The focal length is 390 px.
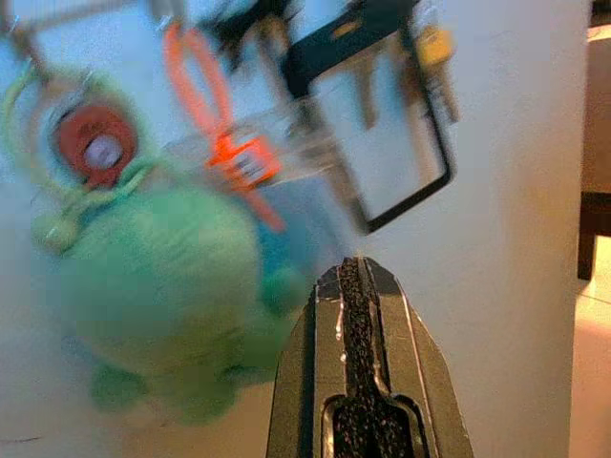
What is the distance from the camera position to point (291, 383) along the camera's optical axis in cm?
6.9

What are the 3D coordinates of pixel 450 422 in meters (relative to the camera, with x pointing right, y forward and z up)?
(0.023, 0.064, -0.032)

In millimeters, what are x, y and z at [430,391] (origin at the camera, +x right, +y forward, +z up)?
(21, 67, -29)

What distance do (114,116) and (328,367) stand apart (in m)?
0.10

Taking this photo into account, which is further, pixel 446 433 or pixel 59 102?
pixel 59 102

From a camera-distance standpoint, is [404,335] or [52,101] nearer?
[404,335]

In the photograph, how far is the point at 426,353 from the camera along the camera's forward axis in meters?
0.07

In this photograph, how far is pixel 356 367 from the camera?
0.07m

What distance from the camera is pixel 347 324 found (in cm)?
7.8

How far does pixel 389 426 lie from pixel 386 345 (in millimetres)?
15

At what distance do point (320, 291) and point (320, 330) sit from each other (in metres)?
0.01

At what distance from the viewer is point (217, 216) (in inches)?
4.10

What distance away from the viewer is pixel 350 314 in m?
0.08

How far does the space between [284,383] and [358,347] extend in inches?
0.60

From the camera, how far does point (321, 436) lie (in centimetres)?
6.1

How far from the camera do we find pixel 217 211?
0.10 meters

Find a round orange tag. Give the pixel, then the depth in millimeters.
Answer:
(96, 149), 115 millimeters
